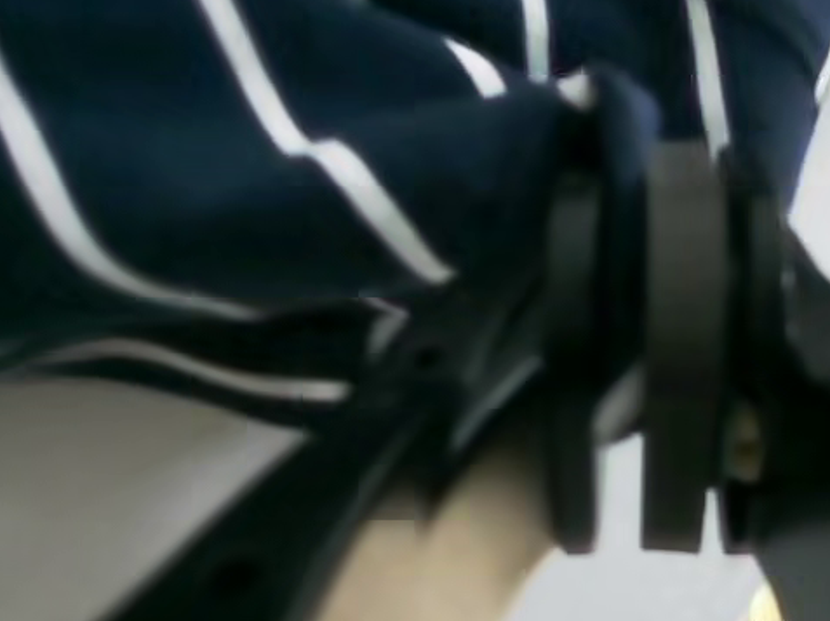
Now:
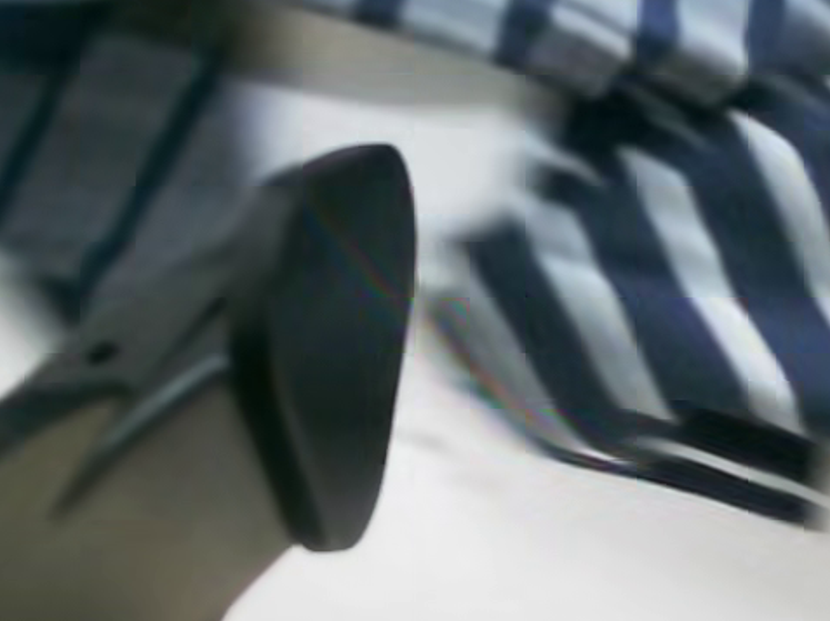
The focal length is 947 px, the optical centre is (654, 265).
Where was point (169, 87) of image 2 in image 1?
out of view
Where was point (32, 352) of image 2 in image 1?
out of view
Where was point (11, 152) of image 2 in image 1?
out of view
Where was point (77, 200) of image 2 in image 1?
out of view
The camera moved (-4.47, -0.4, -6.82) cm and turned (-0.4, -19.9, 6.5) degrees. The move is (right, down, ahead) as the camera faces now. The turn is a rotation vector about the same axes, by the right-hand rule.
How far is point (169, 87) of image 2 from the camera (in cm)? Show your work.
Match in image 1: out of view, so can't triangulate
Depth ≈ 21.6 cm
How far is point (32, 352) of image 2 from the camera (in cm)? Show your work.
Match in image 1: out of view, so can't triangulate
Depth ≈ 22.0 cm
